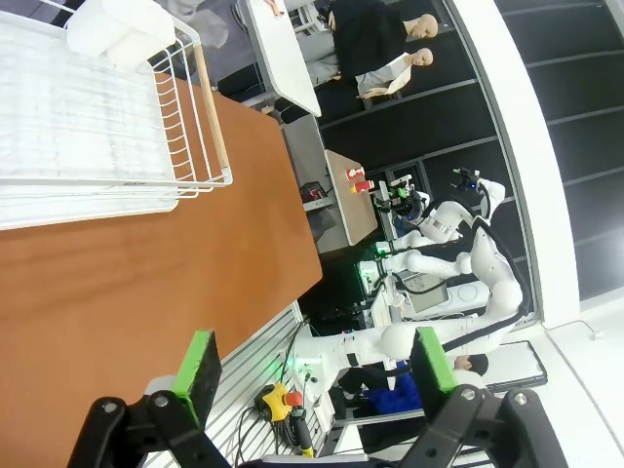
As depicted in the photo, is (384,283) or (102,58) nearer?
(102,58)

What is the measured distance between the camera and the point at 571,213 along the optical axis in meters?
3.768

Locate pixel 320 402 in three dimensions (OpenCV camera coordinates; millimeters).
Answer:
(33, 544, 1101)

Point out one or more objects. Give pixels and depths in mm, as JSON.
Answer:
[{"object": "rack", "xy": [89, 117], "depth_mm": 445}]

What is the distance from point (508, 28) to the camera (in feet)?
11.974

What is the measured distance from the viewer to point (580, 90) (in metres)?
3.456

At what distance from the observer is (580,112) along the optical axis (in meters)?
3.515

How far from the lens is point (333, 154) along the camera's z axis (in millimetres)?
2173

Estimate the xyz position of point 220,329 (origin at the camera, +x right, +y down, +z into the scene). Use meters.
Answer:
(-0.168, 0.167, 0.635)

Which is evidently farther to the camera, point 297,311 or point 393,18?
point 393,18

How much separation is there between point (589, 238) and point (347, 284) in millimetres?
3912

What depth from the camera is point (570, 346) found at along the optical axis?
10.613ft

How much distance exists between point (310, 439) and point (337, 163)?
1.694 m

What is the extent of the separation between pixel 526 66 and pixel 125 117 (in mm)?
4930

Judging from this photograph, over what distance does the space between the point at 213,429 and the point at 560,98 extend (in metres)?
5.111

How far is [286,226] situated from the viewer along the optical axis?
1045 millimetres

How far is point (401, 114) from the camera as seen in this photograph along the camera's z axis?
4465mm

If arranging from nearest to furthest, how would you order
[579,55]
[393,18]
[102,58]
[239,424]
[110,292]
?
[110,292], [102,58], [239,424], [393,18], [579,55]
